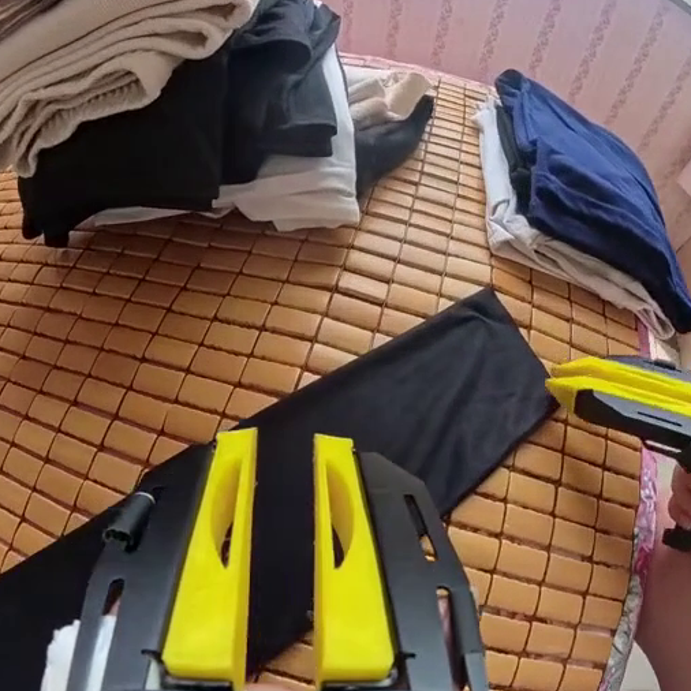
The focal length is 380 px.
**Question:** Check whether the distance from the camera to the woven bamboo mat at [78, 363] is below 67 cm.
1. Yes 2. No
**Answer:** 1

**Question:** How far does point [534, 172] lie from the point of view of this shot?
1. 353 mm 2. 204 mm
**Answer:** 1

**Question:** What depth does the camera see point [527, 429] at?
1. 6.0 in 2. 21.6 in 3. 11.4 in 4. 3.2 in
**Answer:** 3

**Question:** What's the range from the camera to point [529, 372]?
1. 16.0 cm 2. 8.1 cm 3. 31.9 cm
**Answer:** 3

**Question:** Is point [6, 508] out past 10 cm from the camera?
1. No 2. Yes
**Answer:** 2

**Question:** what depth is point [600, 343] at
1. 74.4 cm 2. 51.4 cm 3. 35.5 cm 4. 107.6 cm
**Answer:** 3

